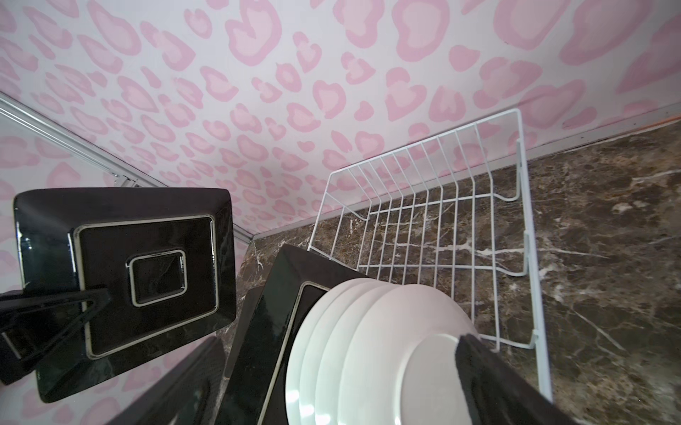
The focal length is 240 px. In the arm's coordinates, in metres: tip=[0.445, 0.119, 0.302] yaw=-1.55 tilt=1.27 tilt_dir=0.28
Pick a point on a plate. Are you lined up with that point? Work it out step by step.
Plate: at (415, 312)
Going straight down, the gripper lands at: (504, 404)
Gap right in the picture ~ -0.029 m
Gap up in the picture ~ 0.064 m
Picture right, in the arm's axes = (cos(yaw), sin(yaw)) = (cos(-1.55), sin(-1.55)) = (0.021, -1.000)
Picture up, in the arm's axes = (-sin(yaw), cos(yaw)) = (1.000, 0.021)
Move = gap right * picture right + gap up * picture up = -0.029 * (0.021, -1.000) + 0.064 * (1.000, 0.021) = (0.063, 0.030) m
Goal = tip + move = (0.445, 0.119) + (0.063, 0.030) = (0.508, 0.149) m
Distance to move = sqrt(0.063**2 + 0.030**2) = 0.070 m
Lined up (within 0.02 m)? 0.070 >= 0.02, so no
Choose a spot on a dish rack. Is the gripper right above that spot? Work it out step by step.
Dish rack: at (424, 189)
Going straight down, the gripper lands at: (504, 404)
Gap right in the picture ~ -0.013 m
Gap up in the picture ~ 0.327 m
Picture right, in the arm's axes = (cos(yaw), sin(yaw)) = (cos(-1.55), sin(-1.55)) = (0.021, -1.000)
Picture up, in the arm's axes = (-sin(yaw), cos(yaw)) = (1.000, 0.021)
Move = gap right * picture right + gap up * picture up = -0.013 * (0.021, -1.000) + 0.327 * (1.000, 0.021) = (0.327, 0.020) m
Goal = tip + move = (0.445, 0.119) + (0.327, 0.020) = (0.772, 0.139) m
Distance to move = sqrt(0.327**2 + 0.020**2) = 0.328 m
Lined up (within 0.02 m)? 0.328 >= 0.02, so no
